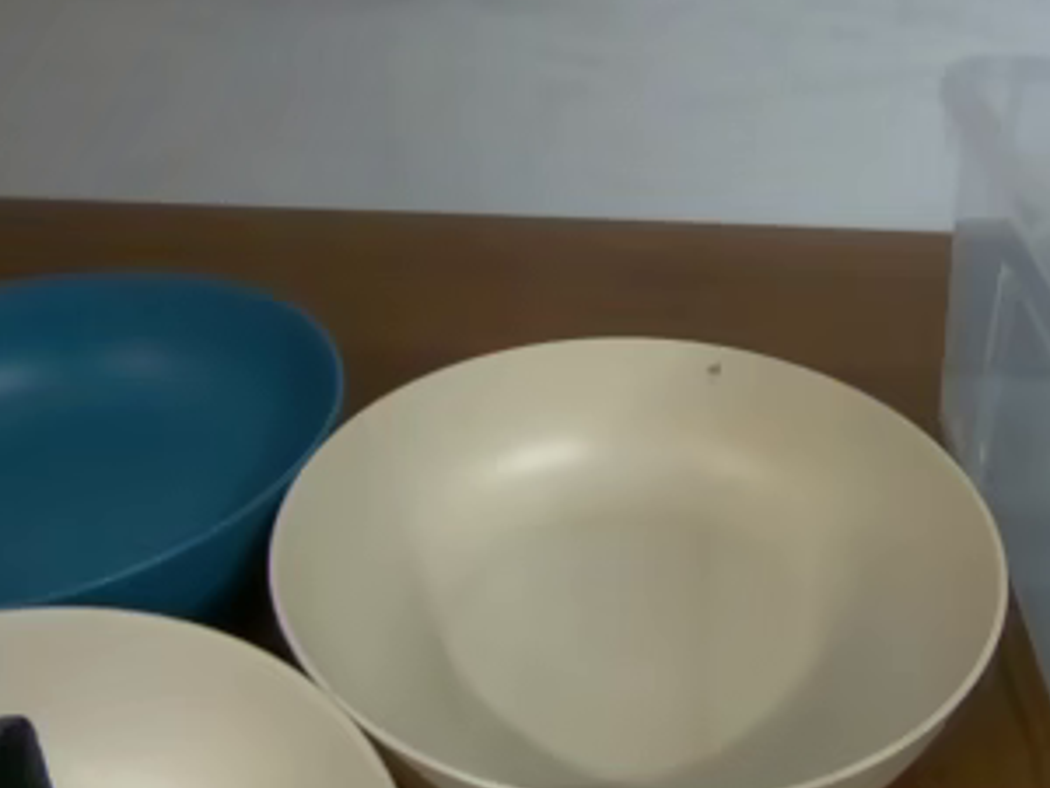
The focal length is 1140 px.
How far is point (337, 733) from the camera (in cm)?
24.4
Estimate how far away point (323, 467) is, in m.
0.33
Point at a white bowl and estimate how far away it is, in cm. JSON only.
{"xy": [635, 565], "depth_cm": 37.1}
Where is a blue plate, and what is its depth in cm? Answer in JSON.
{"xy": [29, 446], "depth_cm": 42.6}
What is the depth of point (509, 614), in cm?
35.1
